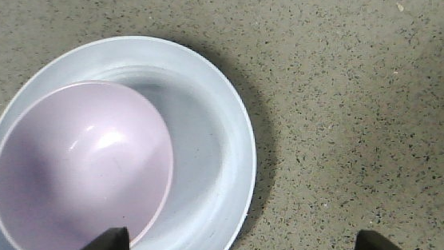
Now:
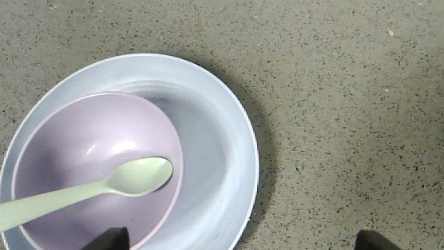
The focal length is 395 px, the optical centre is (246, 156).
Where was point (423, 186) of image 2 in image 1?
[434, 177]
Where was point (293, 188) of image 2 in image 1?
[294, 180]
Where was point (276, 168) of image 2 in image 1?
[276, 160]
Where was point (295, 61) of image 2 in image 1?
[296, 40]
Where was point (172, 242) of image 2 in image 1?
[166, 240]
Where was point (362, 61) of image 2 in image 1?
[369, 40]
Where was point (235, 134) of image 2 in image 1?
[231, 124]
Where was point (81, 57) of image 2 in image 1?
[65, 40]
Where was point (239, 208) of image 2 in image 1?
[236, 205]
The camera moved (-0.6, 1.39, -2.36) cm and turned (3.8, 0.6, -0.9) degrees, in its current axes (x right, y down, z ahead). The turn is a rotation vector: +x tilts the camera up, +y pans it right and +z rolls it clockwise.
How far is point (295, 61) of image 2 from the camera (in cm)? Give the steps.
In image 1: (296, 40)
Lens distortion: small
With the camera's turn undone = (296, 40) rotated by (-3.8, -0.6, 0.9) degrees = (293, 69)
Disparity in y = 69 - 61 = 8 px, too small to triangulate
Depth by eye ≈ 37.7 cm
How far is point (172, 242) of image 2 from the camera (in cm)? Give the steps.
In image 1: (166, 240)
Lens distortion: small
With the camera's turn undone = (166, 240) rotated by (-3.8, -0.6, 0.9) degrees = (159, 267)
Disparity in y = 267 - 242 = 25 px
Pixels from centre = 267 - 156 = 111 px
Depth = (focal length * move down - pixels from centre * move ahead) / disparity = (395 * 1.39 - 111 * (-2.36)) / 25 = (549.05 - (-261.96)) / 25 = 811.01 / 25 = 32.4 cm
